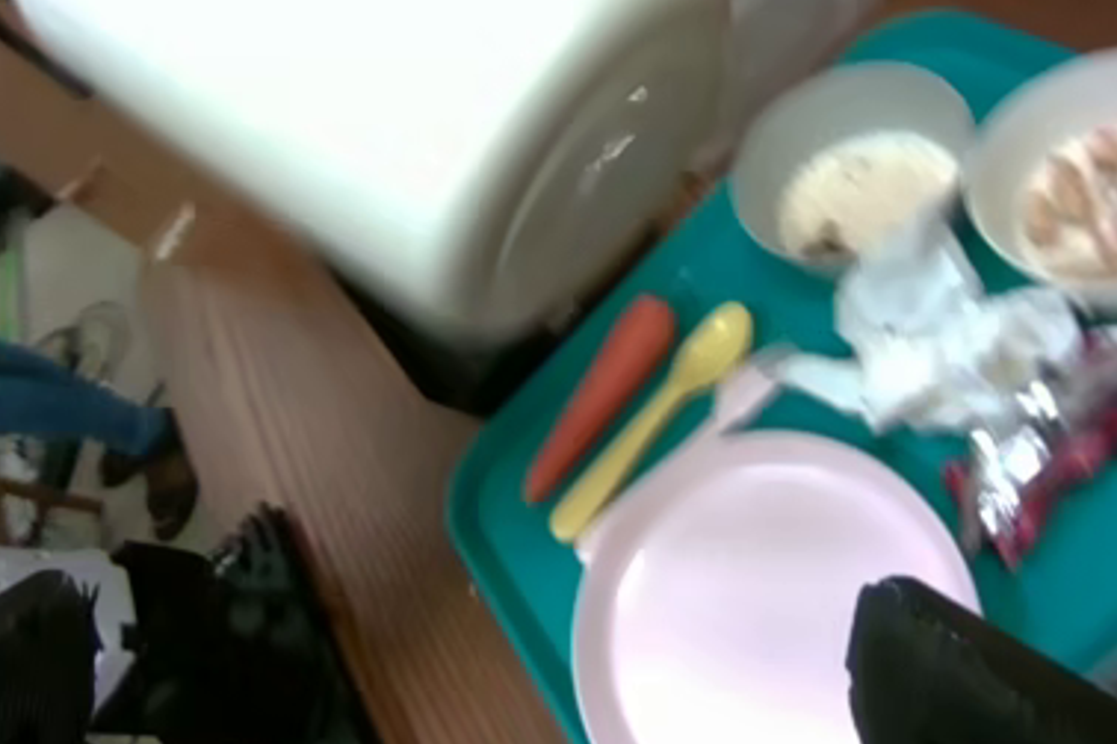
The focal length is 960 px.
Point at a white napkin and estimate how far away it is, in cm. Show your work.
Location: (947, 341)
Edge pixels: (839, 286), (1009, 394)
Size in the image = sqrt((1009 - 839)**2 + (394 - 286)**2) = 201 px
True size ~ 8.6 cm
Depth = focal length * true size / size in the image = 960 * 8.6 / 201 = 41.1 cm
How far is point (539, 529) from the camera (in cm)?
54.1
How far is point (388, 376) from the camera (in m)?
0.683
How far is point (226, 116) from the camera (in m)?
0.119
